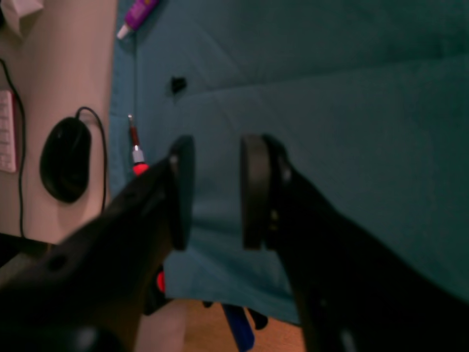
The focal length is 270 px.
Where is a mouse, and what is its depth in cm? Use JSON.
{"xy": [64, 158], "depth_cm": 31.4}
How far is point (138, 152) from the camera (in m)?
0.28
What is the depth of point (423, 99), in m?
0.17
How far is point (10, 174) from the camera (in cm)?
42.7
